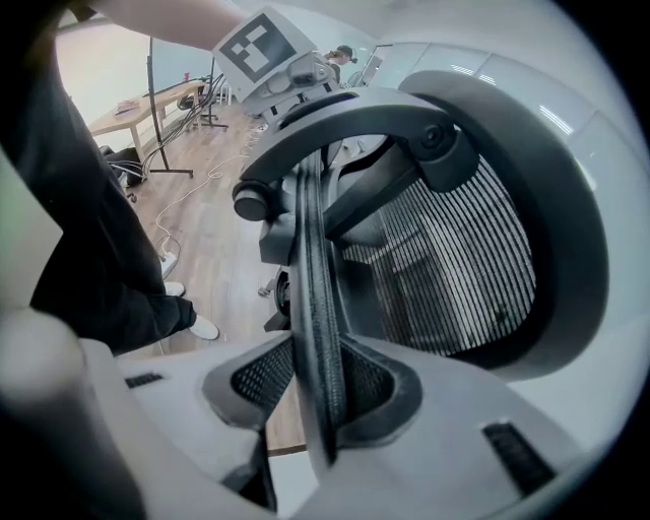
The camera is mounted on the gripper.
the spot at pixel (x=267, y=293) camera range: 100.6 cm
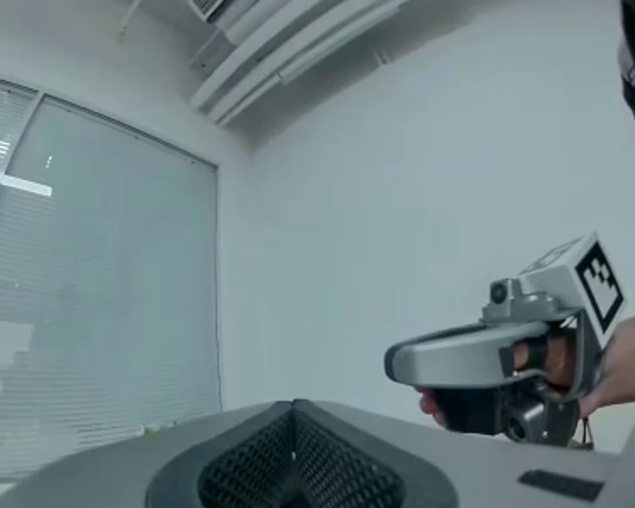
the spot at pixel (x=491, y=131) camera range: 100.7 cm
